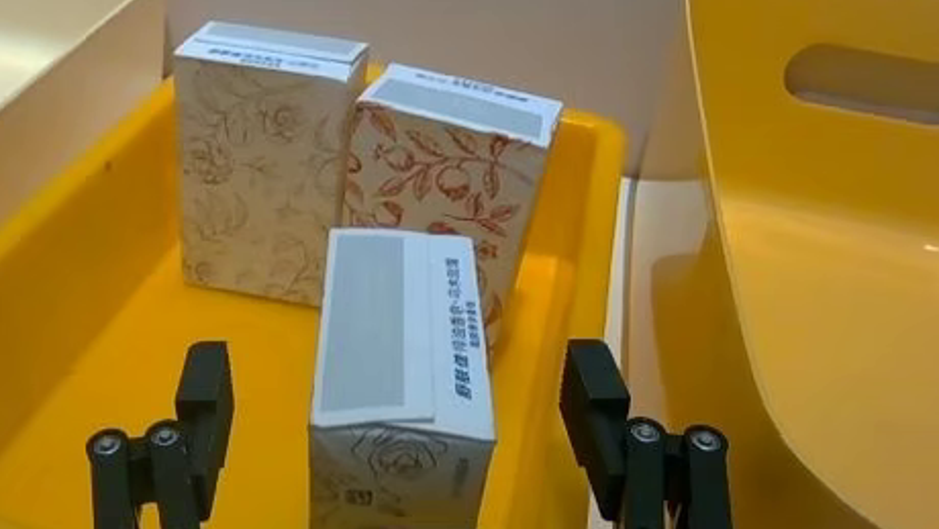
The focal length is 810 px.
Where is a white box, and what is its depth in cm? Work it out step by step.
Location: (403, 431)
Opposite edges: (315, 383), (488, 383)
Size in the image = 488 - 315 = 173 px
True size ≈ 3.4 cm
Distance = focal length × true size / size in the image = 810 × 3.4 / 173 = 15.9 cm
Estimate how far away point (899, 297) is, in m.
0.360
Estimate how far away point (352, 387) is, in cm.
15.6
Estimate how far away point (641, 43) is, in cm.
38.8
